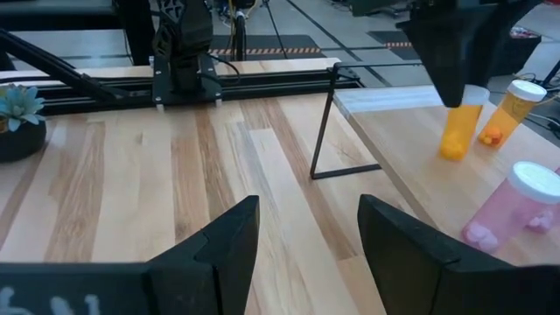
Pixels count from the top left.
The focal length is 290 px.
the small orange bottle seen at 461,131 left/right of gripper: Right.
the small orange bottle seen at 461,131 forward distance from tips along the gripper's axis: 13.8 cm.
